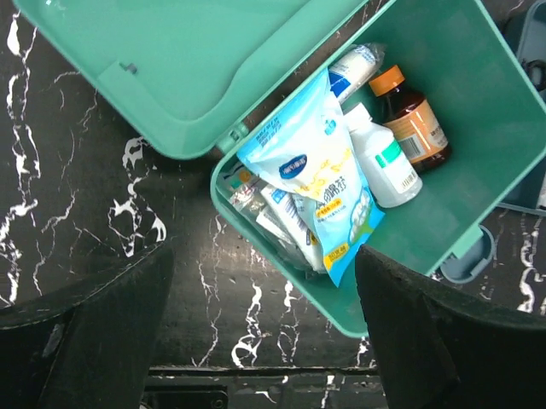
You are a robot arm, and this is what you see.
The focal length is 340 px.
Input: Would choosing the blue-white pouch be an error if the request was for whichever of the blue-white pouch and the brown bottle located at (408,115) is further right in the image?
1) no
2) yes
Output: 2
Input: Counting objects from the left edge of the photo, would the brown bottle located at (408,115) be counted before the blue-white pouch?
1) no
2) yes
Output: 1
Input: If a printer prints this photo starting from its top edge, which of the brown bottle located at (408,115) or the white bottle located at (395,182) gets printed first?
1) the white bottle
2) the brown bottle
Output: 2
